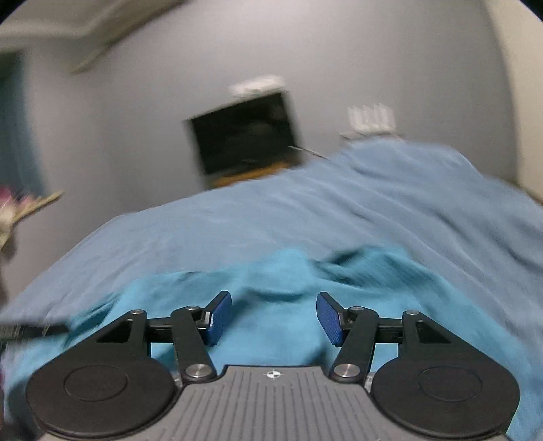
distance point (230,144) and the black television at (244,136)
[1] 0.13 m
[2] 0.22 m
[1]

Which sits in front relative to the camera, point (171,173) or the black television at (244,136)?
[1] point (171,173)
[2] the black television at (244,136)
[2]

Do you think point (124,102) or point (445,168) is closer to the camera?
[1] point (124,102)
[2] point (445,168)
[2]

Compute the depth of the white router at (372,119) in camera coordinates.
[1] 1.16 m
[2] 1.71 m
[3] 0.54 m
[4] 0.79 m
[2]

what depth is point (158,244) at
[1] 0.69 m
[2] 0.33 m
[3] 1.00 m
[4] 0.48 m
[1]

